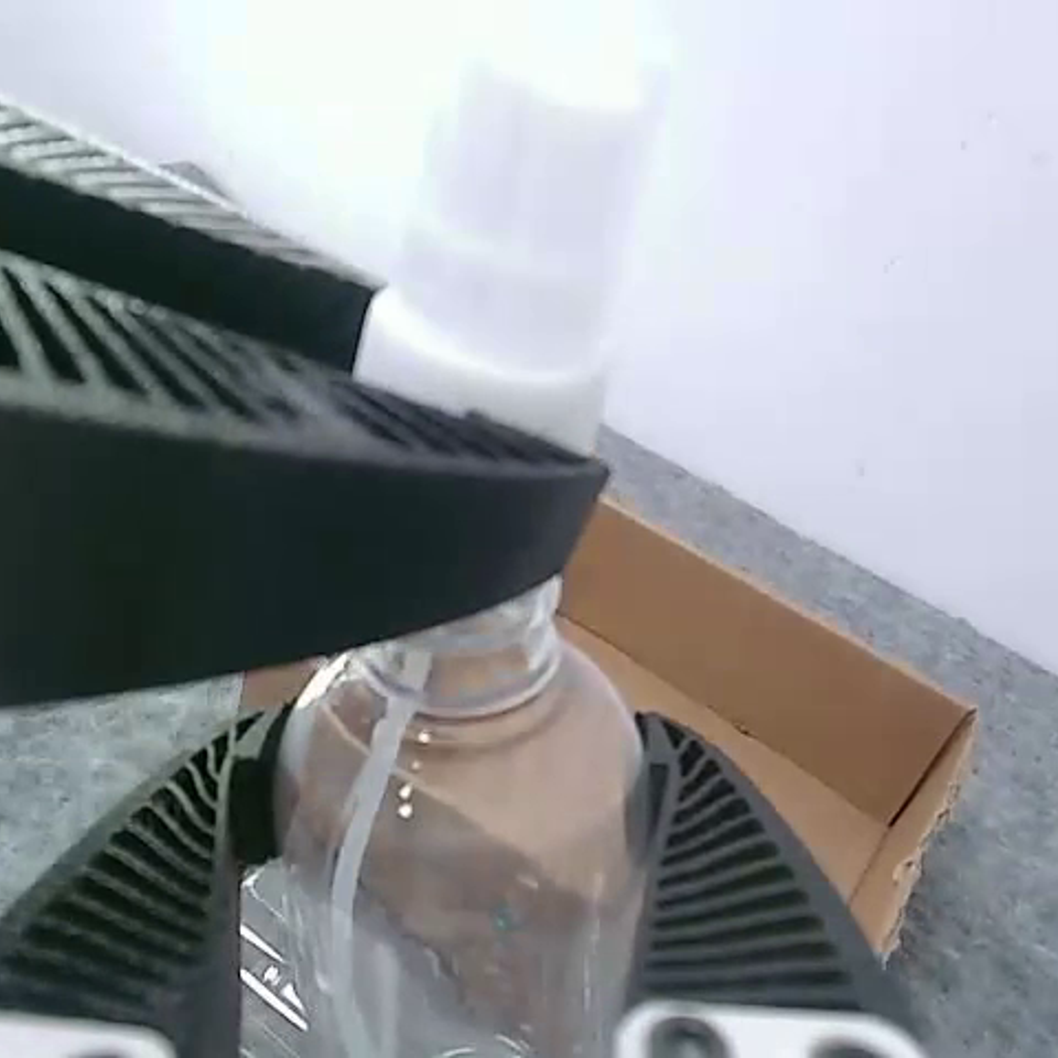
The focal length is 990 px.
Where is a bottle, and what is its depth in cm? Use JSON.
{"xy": [463, 781], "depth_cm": 10.1}
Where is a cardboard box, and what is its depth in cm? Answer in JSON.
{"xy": [851, 743], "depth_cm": 29.3}
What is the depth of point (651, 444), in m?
0.48
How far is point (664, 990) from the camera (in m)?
0.08
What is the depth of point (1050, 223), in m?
0.35
